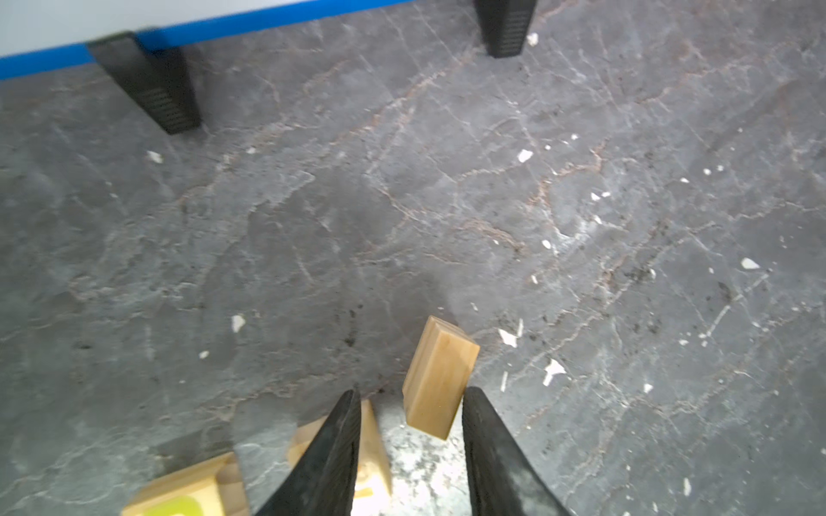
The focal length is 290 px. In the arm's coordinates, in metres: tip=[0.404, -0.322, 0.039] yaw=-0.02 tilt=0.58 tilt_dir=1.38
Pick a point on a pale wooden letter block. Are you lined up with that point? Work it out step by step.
Pale wooden letter block: at (440, 379)
Going straight down, the gripper lands at: (412, 409)
Gap right in the image ~ 0.009 m
Gap up in the image ~ 0.010 m
Image right, in the arm's axes = (cos(yaw), sin(yaw)) = (cos(-0.02), sin(-0.02)) = (1.000, -0.020)
Image up, in the arm's axes = (-sin(yaw), cos(yaw)) = (0.020, 1.000)
Move = gap right * image right + gap up * image up = 0.009 * (1.000, -0.020) + 0.010 * (0.020, 1.000) = (0.009, 0.010) m
Target = tip + move = (0.404, -0.322) + (0.009, 0.010) = (0.413, -0.312) m
Distance to move = sqrt(0.009**2 + 0.010**2) = 0.013 m
Lined up (within 0.02 m)? 0.013 < 0.02, so yes
